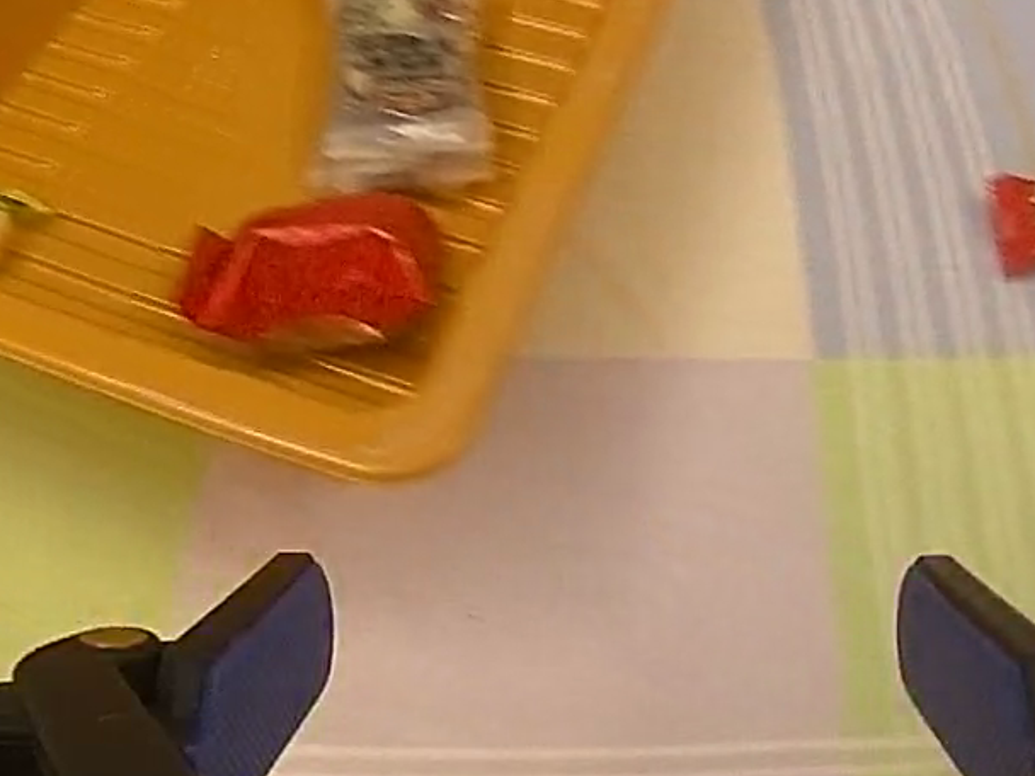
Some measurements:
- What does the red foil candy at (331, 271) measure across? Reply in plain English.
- The red foil candy at (331, 271): about 1.3 inches.
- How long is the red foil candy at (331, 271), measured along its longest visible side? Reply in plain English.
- About 2.4 inches, I think.
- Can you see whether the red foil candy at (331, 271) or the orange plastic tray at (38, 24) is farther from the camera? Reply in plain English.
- That would be the orange plastic tray.
